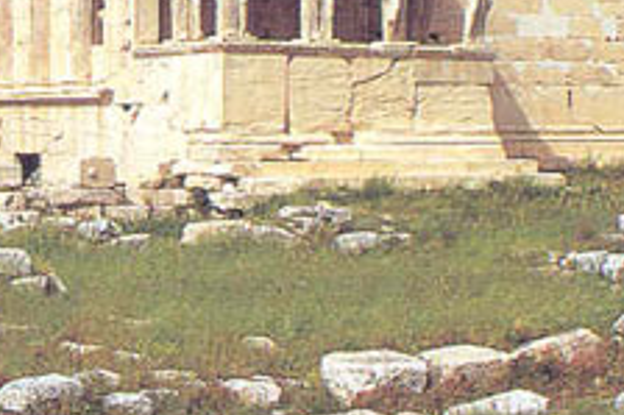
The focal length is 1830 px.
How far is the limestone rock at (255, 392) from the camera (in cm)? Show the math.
Endpoints: (221, 386), (281, 386)
True size ≈ 33.0 cm
Size in the image = 281 - 221 = 60 px
Distance from the camera = focal length * true size / size in the image = 1830 * 33.0 / 60 = 1006.5 cm
